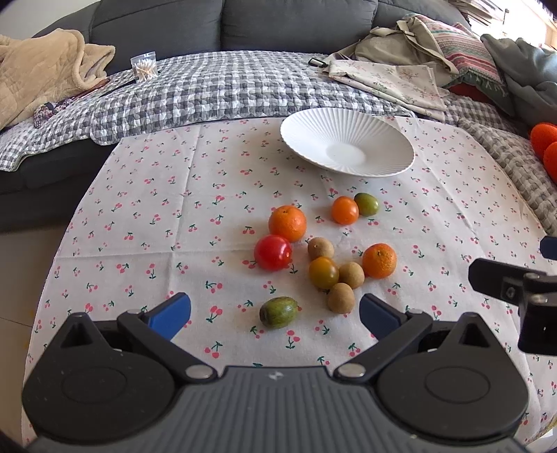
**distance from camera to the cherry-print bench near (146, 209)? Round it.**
It's roughly 32 centimetres from the lens.

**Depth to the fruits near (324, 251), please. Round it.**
Estimated at 26 centimetres.

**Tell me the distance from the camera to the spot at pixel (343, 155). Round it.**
The depth is 40 centimetres.

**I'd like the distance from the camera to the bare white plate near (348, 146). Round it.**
I'd say 41 centimetres.

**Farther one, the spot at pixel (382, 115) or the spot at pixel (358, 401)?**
The spot at pixel (382, 115), by depth.

